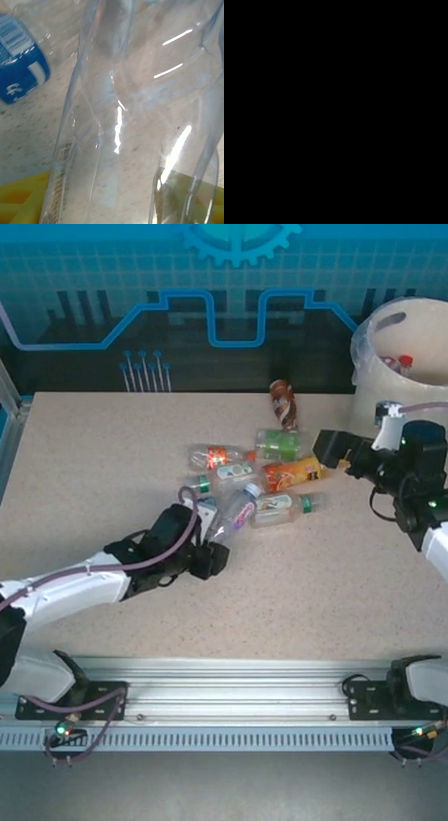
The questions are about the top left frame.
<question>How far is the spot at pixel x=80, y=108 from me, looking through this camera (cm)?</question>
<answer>Close to 18.6 centimetres.</answer>
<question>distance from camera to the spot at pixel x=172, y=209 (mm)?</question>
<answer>It's 62 millimetres away.</answer>
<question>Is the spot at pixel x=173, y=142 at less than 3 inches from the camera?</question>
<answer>nope</answer>
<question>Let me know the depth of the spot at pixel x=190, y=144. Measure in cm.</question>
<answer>About 20.9 centimetres.</answer>
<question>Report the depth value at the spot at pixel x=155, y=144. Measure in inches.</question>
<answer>The spot at pixel x=155, y=144 sits about 7.7 inches away.</answer>
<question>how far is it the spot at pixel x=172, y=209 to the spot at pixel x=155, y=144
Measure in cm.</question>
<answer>Best guess: 13.5 centimetres.</answer>
